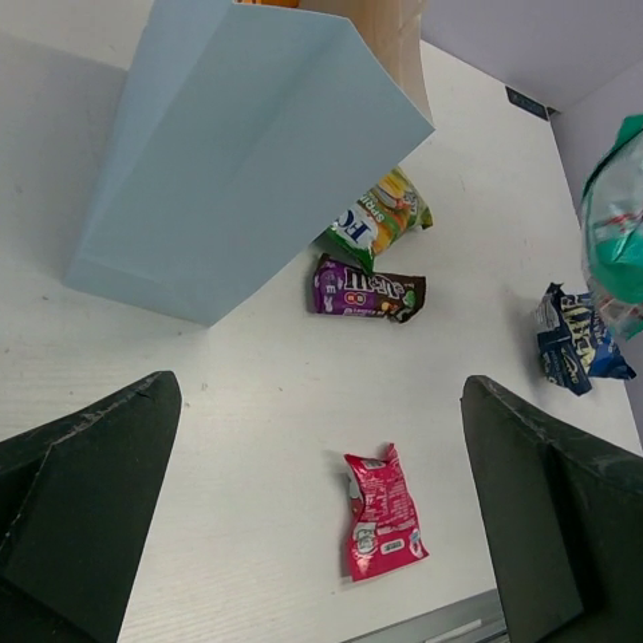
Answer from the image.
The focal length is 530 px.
<question>Which one's closer to the fingers, the purple packet at pixel (344, 291) or the teal candy bag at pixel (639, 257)?</question>
<answer>teal candy bag</answer>
<question>Is the separation between the pink-red packet at pixel (383, 541) and the tool tip below 85cm?</question>
<answer>Yes.</answer>
